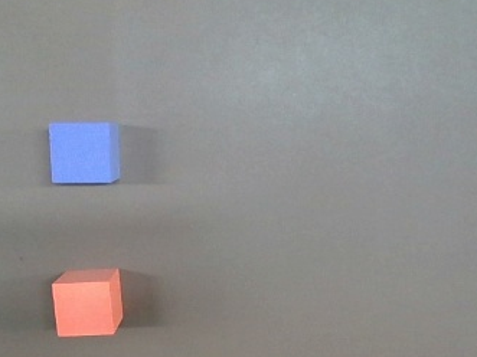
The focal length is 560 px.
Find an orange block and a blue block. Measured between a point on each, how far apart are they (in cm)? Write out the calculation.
Orange block: at (85, 294), depth ~ 59.7 cm
Blue block: at (82, 147), depth ~ 56.6 cm
Offset in the image plane ~ 15.1 cm
Depth offset = 59.7 - 56.6 = 3.1 cm
Straight-line distance = sqrt(offset in the image plane**2 + depth offset**2) = sqrt(15.1**2 + 3.1**2) = 15.4 cm
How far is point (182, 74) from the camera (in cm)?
60.6
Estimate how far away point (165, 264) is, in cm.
65.5
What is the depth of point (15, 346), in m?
0.679
